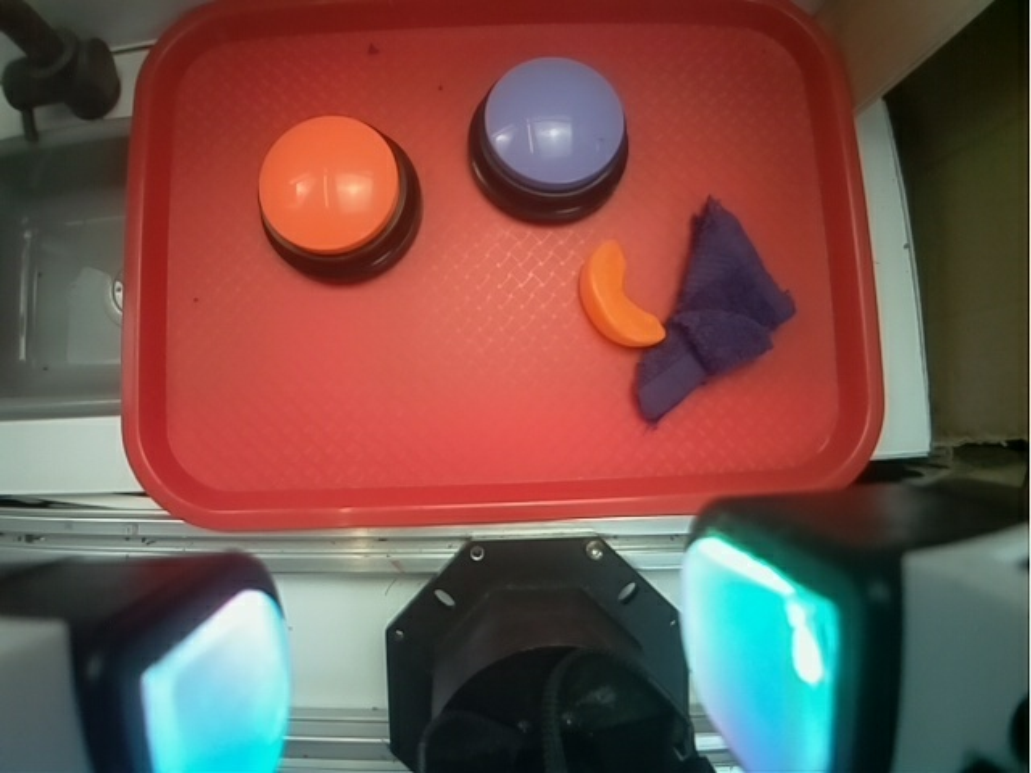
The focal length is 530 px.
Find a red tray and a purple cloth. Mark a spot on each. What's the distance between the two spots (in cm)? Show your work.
Red tray: pixel (485, 467), depth: about 28.7 cm
Purple cloth: pixel (712, 311), depth: about 27.1 cm
Difference across the image: about 14.3 cm
Depth difference = 28.7 - 27.1 = 1.6 cm
Distance = sqrt(difference across the image^2 + depth difference^2) = sqrt(14.3^2 + 1.6^2) = 14.4 cm
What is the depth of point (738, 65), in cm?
30.1
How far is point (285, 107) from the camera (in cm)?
29.5
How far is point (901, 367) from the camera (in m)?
0.30
